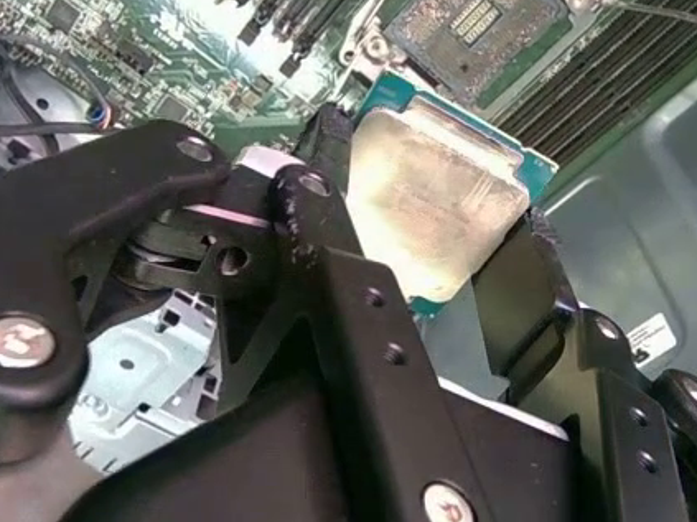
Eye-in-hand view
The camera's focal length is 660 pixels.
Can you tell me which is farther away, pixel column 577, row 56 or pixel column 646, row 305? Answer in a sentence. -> Of the pair pixel column 577, row 56 and pixel column 646, row 305, the one farther out is pixel column 577, row 56.
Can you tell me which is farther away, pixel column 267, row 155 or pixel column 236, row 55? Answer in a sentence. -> Of the pair pixel column 267, row 155 and pixel column 236, row 55, the one farther out is pixel column 236, row 55.
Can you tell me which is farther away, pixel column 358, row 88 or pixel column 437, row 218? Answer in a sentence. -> Of the pair pixel column 358, row 88 and pixel column 437, row 218, the one farther out is pixel column 358, row 88.
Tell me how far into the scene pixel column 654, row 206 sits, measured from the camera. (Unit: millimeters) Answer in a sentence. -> Pixel column 654, row 206 has a depth from the camera of 256 millimeters.
